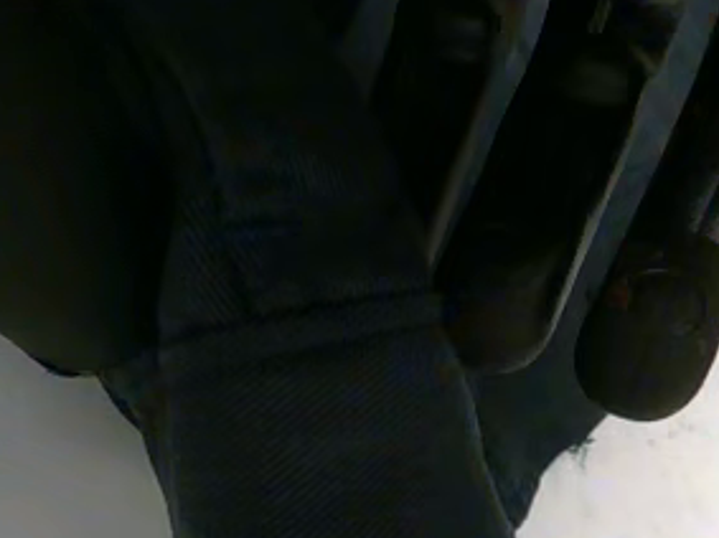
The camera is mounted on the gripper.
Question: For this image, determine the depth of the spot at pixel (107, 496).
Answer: roughly 0.144 m

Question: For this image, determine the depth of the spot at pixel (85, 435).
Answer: roughly 0.146 m

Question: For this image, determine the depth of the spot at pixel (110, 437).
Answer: roughly 0.148 m

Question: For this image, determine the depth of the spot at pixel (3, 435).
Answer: roughly 0.140 m

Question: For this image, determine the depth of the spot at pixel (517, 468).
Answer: roughly 0.183 m

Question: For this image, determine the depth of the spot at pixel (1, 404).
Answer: roughly 0.142 m

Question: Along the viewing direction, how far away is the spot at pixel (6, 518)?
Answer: roughly 0.136 m

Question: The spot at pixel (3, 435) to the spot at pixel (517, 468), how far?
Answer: roughly 0.092 m

